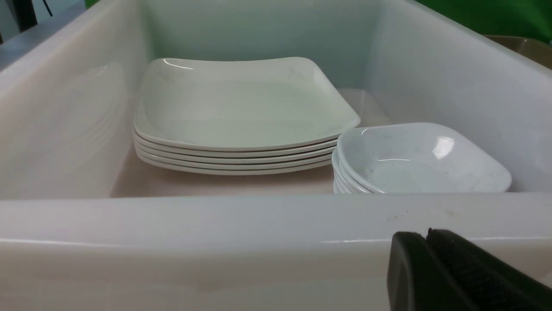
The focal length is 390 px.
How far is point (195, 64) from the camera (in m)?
0.514
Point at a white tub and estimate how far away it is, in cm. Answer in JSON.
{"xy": [255, 251], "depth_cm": 11.9}
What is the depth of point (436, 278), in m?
0.092
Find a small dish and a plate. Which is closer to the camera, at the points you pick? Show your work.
Small dish: at (409, 158), depth: about 34.3 cm
Plate: at (257, 105), depth: about 46.4 cm
Compare the depths: 34.3 < 46.4
Answer: small dish
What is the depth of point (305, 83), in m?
0.500
